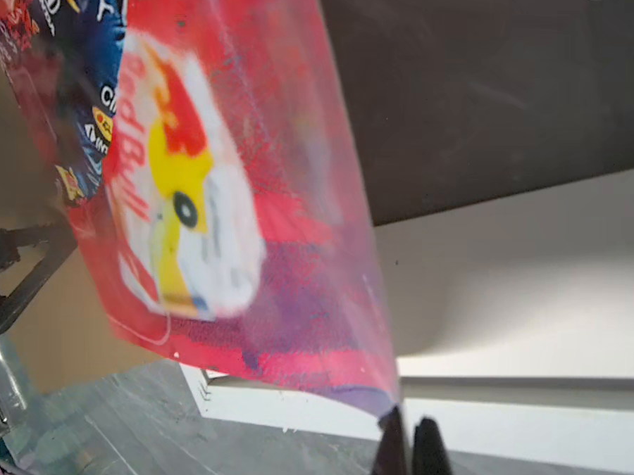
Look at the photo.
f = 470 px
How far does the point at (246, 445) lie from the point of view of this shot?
30.1 cm
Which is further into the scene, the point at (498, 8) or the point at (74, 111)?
The point at (74, 111)
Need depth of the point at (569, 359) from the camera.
12.0 cm
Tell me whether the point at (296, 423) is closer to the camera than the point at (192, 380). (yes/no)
Yes
